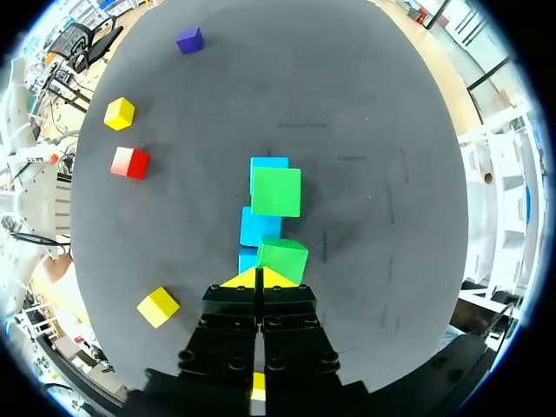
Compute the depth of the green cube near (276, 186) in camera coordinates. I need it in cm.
About 11.0 centimeters
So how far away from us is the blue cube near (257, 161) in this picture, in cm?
About 14.0 centimeters
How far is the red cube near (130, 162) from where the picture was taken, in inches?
About 5.7 inches
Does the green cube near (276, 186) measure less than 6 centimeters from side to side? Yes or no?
Yes
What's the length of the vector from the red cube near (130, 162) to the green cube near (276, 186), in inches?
About 5.8 inches
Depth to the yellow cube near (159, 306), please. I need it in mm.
About 135 millimeters
